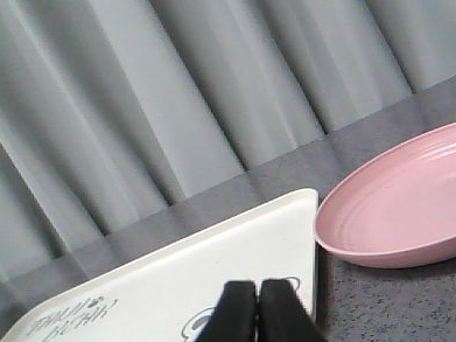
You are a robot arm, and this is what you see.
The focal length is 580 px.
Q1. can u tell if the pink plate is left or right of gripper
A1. right

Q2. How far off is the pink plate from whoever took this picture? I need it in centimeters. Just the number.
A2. 44.9

